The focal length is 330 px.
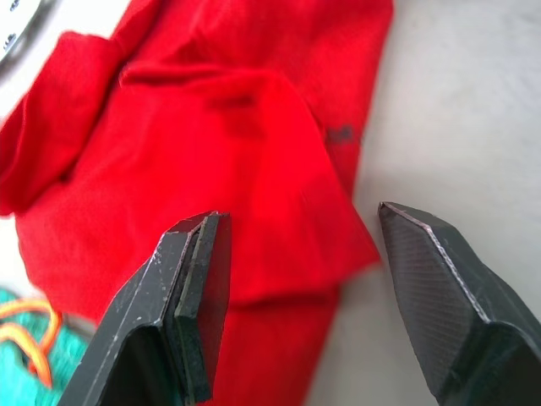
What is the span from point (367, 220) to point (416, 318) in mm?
30

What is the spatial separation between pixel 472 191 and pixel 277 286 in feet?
0.200

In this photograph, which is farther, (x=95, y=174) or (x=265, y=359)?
(x=95, y=174)

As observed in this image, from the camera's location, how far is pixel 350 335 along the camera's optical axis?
9.3 cm

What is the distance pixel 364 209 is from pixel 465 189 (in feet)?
0.094

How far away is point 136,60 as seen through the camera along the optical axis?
0.561ft

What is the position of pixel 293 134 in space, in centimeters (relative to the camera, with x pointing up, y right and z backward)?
(2.2, 0.8, -11.1)

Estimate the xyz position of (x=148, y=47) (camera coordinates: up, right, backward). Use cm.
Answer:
(8.0, -6.4, -17.2)

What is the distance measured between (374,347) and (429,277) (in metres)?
0.031

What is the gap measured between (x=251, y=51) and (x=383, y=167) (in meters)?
0.066

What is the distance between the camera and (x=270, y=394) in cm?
9.1

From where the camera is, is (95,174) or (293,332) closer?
(293,332)

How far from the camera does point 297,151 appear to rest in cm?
10.8

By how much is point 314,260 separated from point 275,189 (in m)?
0.026

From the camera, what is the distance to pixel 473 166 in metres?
0.095

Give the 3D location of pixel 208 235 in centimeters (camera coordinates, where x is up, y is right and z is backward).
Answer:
(-0.8, -1.4, -7.5)

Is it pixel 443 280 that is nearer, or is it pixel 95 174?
pixel 443 280

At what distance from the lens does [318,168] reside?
0.332 ft

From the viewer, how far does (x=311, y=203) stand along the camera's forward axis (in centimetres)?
9.8

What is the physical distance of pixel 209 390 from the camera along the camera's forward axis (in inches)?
2.45

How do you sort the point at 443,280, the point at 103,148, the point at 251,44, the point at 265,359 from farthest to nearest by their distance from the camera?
the point at 103,148 > the point at 251,44 > the point at 265,359 > the point at 443,280

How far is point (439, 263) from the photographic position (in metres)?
0.066

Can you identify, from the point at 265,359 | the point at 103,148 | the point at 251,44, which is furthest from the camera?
the point at 103,148
